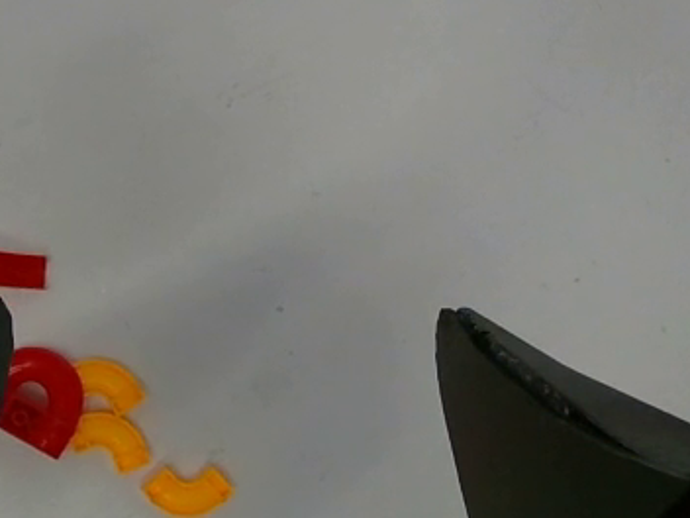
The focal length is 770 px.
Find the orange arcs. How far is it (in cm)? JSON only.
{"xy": [189, 491], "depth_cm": 36.3}
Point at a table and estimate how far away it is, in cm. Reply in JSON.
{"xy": [312, 46], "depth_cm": 41.9}
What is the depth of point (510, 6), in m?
0.46
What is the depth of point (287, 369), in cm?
39.1
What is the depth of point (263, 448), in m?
0.38
